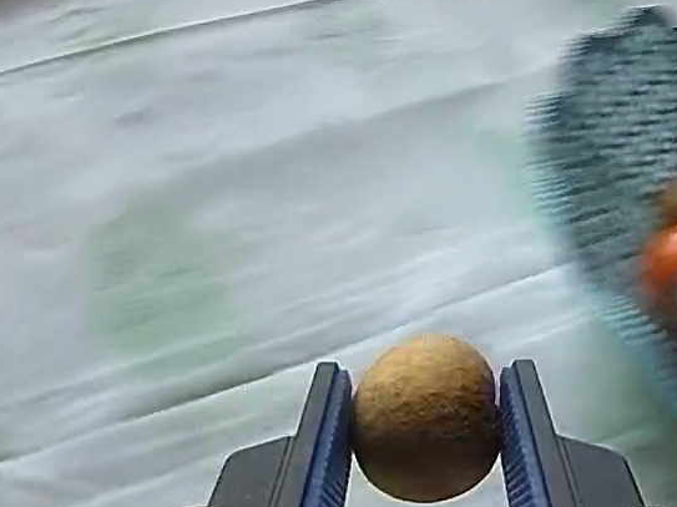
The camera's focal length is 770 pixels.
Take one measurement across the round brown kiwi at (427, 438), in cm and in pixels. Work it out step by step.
True size: about 2.7 cm
Endpoints: (427, 334), (427, 503)
Size in the image = 503 - 334 = 169 px
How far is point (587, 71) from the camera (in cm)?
25.5
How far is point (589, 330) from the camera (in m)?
0.24
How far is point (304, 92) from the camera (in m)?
0.31
